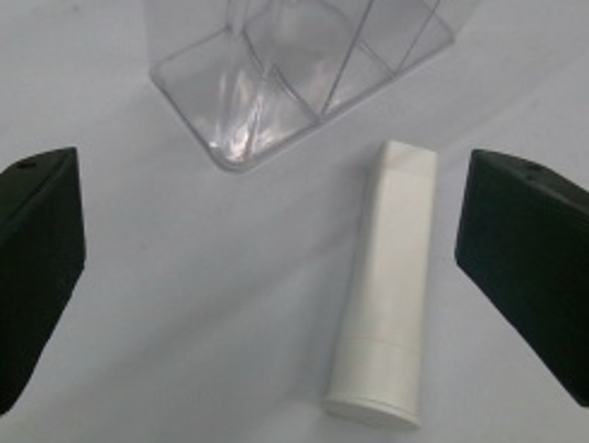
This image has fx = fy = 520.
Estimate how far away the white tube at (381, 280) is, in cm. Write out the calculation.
Actual span ~ 8.8 cm
Edge pixels: (370, 422), (393, 141)
Apparent span = sqrt((393 - 370)**2 + (422 - 141)**2) = 282 px
Depth = focal length * actual span / apparent span = 520 * 8.8 / 282 = 16.2 cm
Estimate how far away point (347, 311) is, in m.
0.157
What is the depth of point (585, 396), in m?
0.079
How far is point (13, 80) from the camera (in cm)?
20.3
